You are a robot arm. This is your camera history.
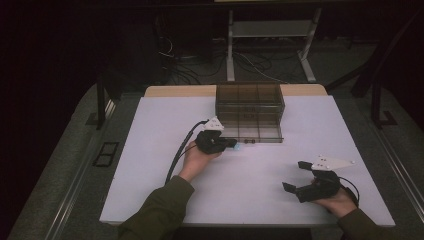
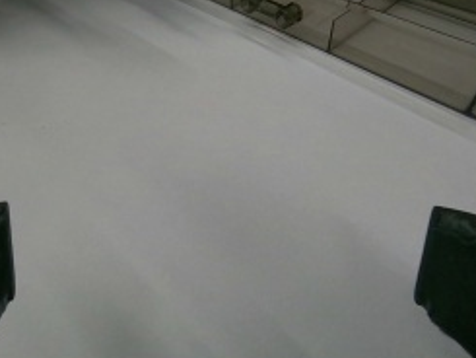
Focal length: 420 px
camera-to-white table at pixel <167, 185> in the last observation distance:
17.3 centimeters.
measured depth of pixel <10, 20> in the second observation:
26.5 centimeters.
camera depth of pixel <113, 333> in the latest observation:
13.2 centimeters.
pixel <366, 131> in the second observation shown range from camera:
19.2 centimeters.
